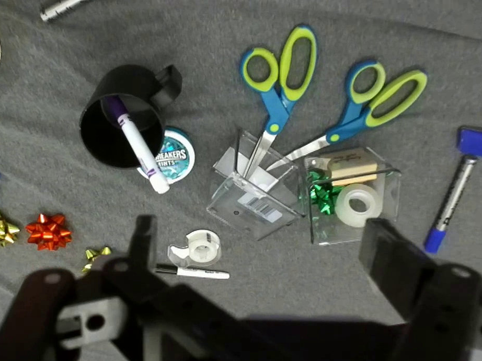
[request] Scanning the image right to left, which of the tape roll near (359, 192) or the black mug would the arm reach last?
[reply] the black mug
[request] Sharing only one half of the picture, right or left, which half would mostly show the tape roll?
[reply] right
